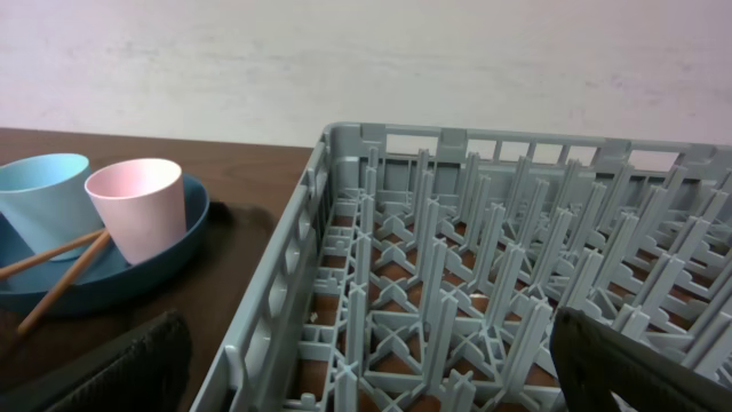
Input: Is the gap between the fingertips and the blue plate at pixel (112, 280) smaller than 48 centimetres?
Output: Yep.
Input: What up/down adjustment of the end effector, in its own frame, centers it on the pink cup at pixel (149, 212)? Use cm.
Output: 6.3 centimetres down.
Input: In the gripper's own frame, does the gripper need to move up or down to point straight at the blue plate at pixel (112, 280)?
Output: Down.
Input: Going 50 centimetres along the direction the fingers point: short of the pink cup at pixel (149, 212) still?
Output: Nope.
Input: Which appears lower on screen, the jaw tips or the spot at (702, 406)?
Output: The spot at (702, 406).
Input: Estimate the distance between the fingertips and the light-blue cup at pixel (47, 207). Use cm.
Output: About 34.6 centimetres.
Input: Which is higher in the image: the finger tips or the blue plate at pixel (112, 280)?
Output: The blue plate at pixel (112, 280).
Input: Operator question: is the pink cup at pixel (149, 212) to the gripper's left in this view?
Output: Yep.
